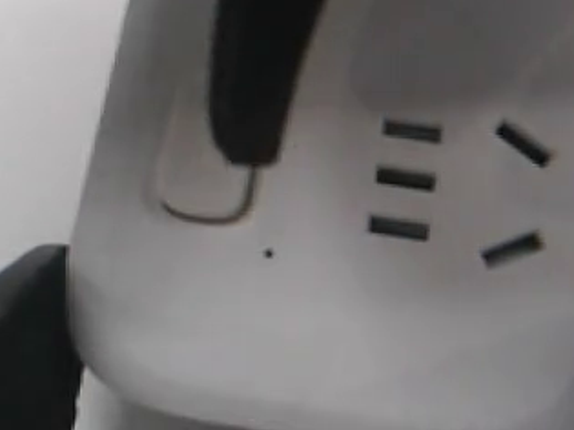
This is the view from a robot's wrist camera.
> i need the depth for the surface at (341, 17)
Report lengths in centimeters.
The depth is 11.7 centimeters.
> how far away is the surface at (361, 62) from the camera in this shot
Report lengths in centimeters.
It's about 11.5 centimeters away.
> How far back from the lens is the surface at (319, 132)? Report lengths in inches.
I'd estimate 4.5 inches.
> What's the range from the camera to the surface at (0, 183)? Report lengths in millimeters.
I'd say 147 millimeters.
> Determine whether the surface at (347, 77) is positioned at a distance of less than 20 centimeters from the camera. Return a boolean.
true
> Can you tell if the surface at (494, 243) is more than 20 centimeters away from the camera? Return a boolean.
false
